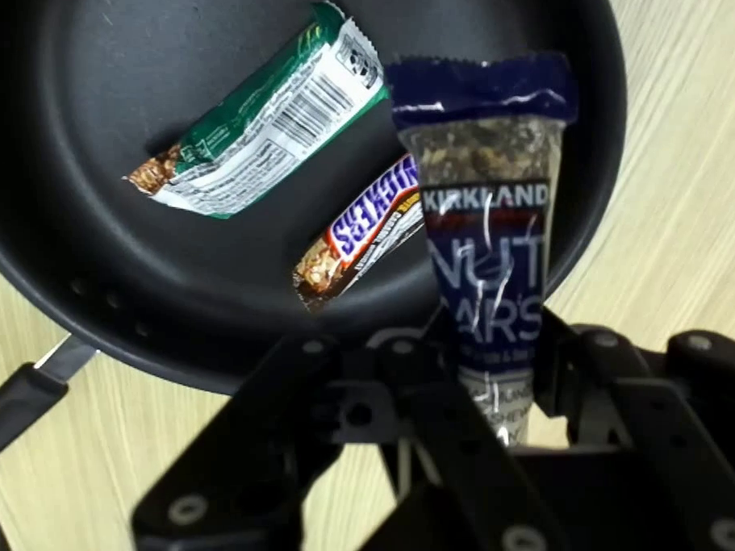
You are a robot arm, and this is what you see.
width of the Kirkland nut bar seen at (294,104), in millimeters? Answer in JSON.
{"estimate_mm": 44}
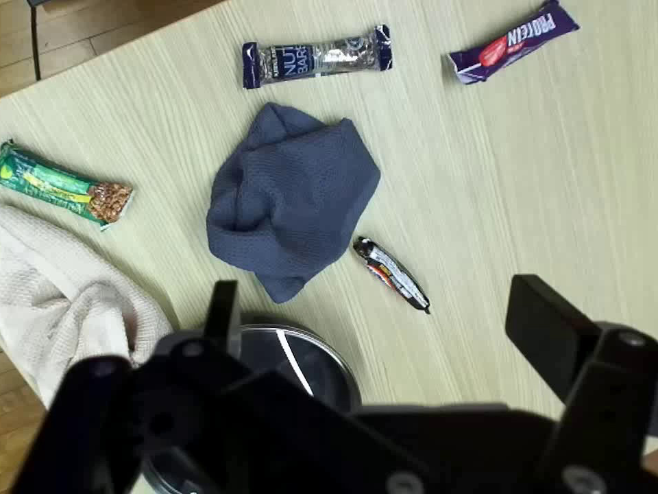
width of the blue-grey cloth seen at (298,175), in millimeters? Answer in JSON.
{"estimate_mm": 178}
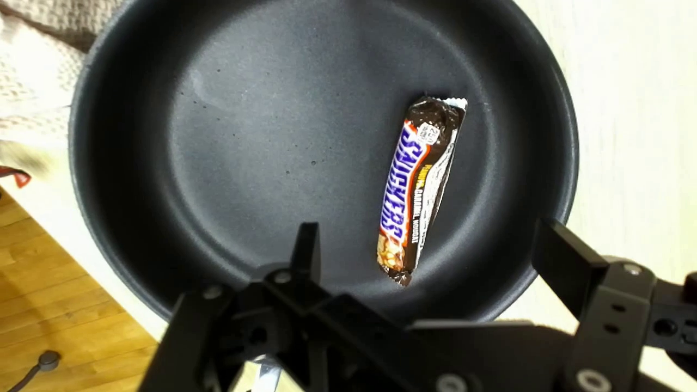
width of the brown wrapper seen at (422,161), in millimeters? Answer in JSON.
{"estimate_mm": 39}
